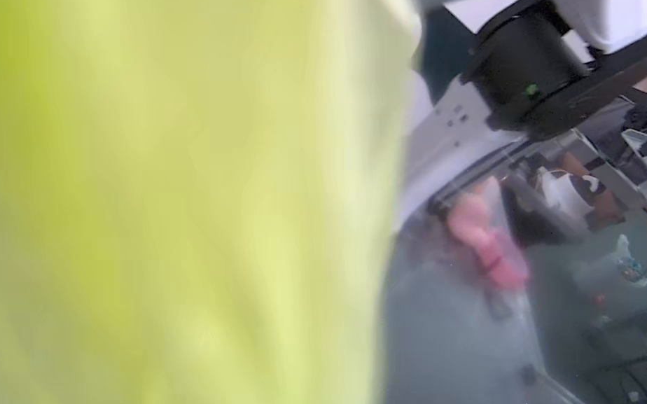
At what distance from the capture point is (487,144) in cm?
43.4

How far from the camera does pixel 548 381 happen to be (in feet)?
2.967

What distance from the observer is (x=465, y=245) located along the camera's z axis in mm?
995

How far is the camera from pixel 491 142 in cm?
43.1

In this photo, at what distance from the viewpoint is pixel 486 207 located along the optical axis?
0.958 metres

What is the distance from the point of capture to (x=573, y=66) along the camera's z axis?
1.207ft

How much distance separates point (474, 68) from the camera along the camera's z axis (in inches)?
16.19

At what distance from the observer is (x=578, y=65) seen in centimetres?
36.7
